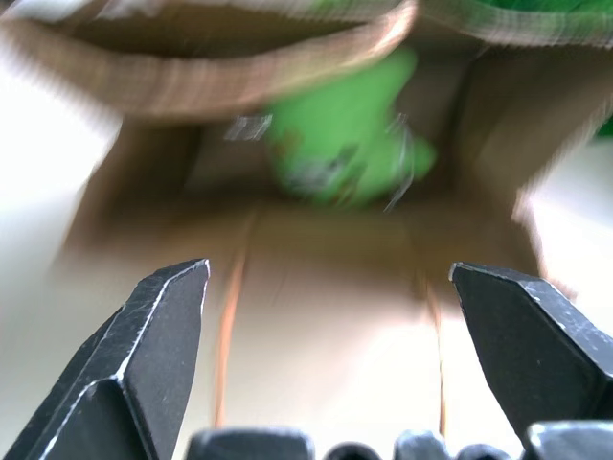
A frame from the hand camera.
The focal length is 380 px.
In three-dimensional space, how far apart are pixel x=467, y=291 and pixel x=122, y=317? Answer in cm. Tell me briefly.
Around 8.0 cm, point to point.
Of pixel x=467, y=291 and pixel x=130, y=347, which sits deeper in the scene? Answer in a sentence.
I think pixel x=467, y=291.
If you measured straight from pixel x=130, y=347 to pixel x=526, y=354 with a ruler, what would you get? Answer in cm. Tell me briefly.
About 7.2 cm, straight-line.
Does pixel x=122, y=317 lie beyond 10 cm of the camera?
No.
